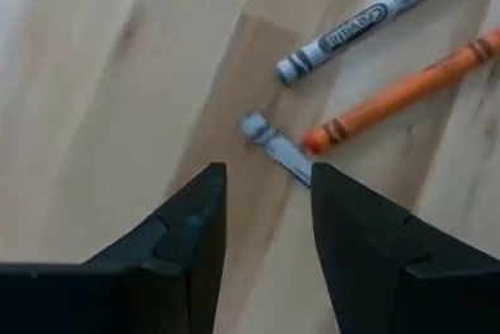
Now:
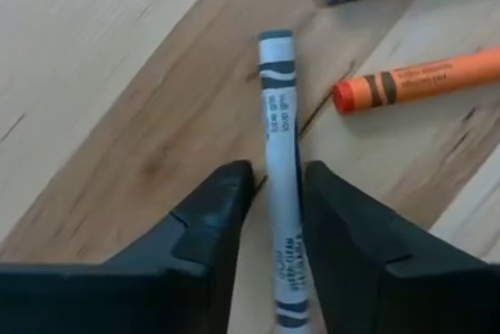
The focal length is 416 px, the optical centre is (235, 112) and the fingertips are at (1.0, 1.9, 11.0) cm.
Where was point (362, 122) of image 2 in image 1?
[331, 158]
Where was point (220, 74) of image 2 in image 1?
[230, 154]
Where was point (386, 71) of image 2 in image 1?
[335, 117]
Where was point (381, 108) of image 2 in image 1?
[339, 144]
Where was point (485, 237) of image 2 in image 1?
[452, 215]
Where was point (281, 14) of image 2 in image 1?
[258, 103]
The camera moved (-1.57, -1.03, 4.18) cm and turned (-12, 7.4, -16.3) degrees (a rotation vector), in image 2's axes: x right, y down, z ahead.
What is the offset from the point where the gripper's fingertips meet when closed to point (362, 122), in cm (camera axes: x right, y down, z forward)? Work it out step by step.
In image 1: (331, 158)
Lens distortion: small
With the camera's turn undone = (331, 158) rotated by (12, -7.4, 16.3) degrees = (272, 89)
Disparity in x = 272 - 362 = -90 px
Pixels from centre = 272 - 235 = 37 px
Depth = (focal length · move right - pixels from centre · move ahead) / disparity = (416 · (-1.57) - 37 · 4.18) / (-90) = (-653.12 - 154.66) / (-90) = -807.78 / (-90) = 9.0 cm
Right of the camera = (x - centre x) · depth / focal length = (362 - 235) · 9.0 / 416 = 2.7 cm
Down from the camera = (y - centre y) · depth / focal length = (122 - 112) · 9.0 / 416 = 0.2 cm
Offset = (right, down, depth) - fingertips = (2.7, 0.2, 9.0) - (1.0, 1.9, 11.0) = (1.7, -1.7, -2.0) cm
Is that point where the fingertips would close? no
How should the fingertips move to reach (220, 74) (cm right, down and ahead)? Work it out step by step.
In image 1: (230, 154)
Lens distortion: small
With the camera's turn undone = (230, 154) rotated by (12, -7.4, 16.3) degrees = (177, 57)
Disparity in x = 177 - 220 = -43 px
Pixels from centre = 177 - 235 = -58 px
Depth = (focal length · move right - pixels from centre · move ahead) / disparity = (416 · (-1.57) - (-58) · 4.18) / (-43) = (-653.12 - (-242.44)) / (-43) = -410.68 / (-43) = 9.6 cm
Right of the camera = (x - centre x) · depth / focal length = (220 - 235) · 9.6 / 416 = -0.3 cm
Down from the camera = (y - centre y) · depth / focal length = (74 - 112) · 9.6 / 416 = -0.9 cm
Offset = (right, down, depth) - fingertips = (-0.3, -0.9, 9.6) - (1.0, 1.9, 11.0) = (-1.3, -2.8, -1.4) cm
Is that point where the fingertips would close? no
